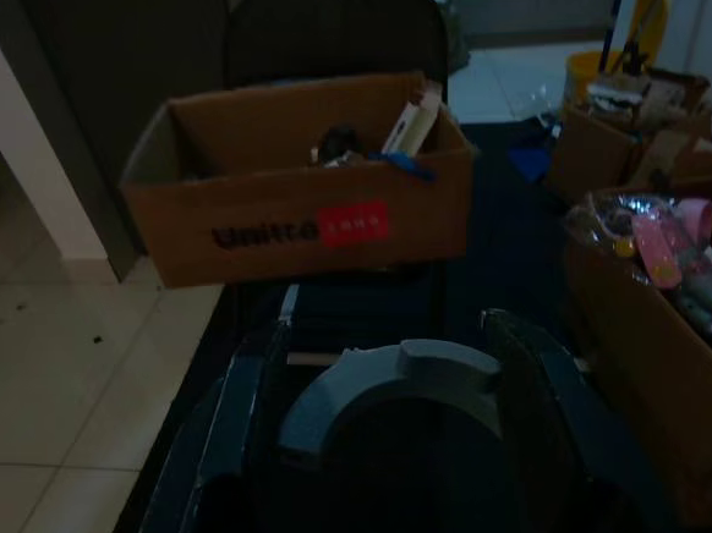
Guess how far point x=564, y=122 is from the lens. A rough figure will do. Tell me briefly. Approximately 143 centimetres.
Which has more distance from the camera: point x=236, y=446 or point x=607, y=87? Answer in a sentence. That's point x=607, y=87.
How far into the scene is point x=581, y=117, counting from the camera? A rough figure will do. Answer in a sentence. Its depth is about 136 centimetres.
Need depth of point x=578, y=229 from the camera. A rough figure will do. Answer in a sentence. Point x=578, y=229 sits about 87 centimetres away.
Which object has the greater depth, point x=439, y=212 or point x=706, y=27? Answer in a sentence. I think point x=706, y=27.
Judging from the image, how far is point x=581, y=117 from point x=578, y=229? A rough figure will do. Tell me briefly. Just about 63 centimetres.
